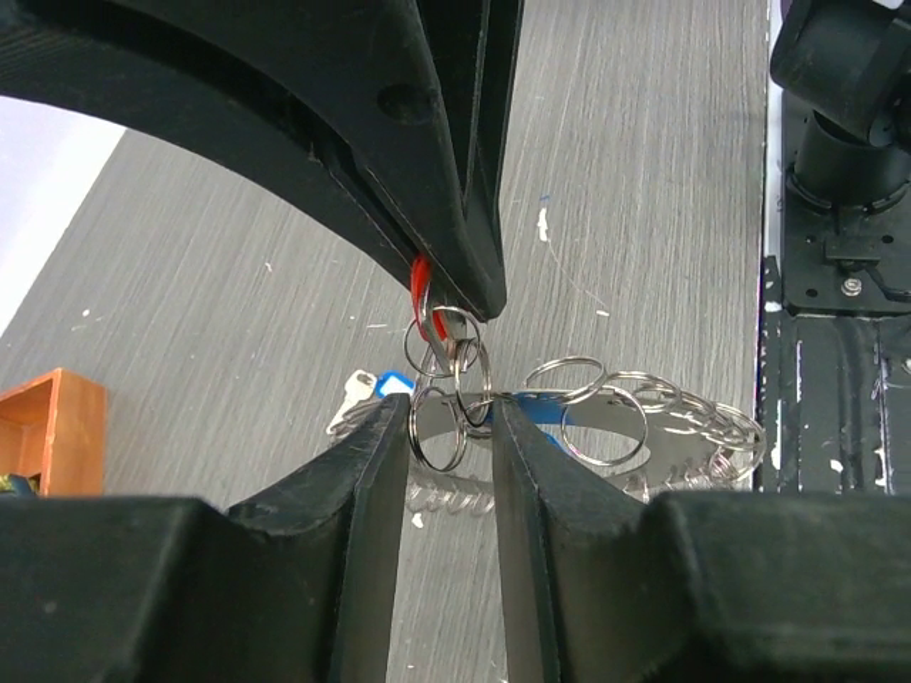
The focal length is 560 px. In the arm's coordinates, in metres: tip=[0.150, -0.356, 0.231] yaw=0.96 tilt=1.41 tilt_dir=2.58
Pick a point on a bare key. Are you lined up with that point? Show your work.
Bare key: pixel (362, 383)
Going straight down, the gripper lands at: (447, 407)
Offset right in the image ~ -0.138 m
Offset up in the image ~ 0.122 m
Image right, in the arm's axes = (cos(yaw), sin(yaw)) = (cos(0.96), sin(0.96)) = (0.574, 0.819)
Image up, in the arm's axes = (-sin(yaw), cos(yaw)) = (-0.819, 0.574)
Move = offset right * image right + offset up * image up = -0.138 * (0.574, 0.819) + 0.122 * (-0.819, 0.574) = (-0.179, -0.043) m
Goal = tip + move = (0.150, -0.356) + (-0.179, -0.043) = (-0.029, -0.399) m
Length of the move = sqrt((-0.179)**2 + (-0.043)**2) = 0.184 m
Lined up (within 0.02 m)? 0.184 >= 0.02, so no
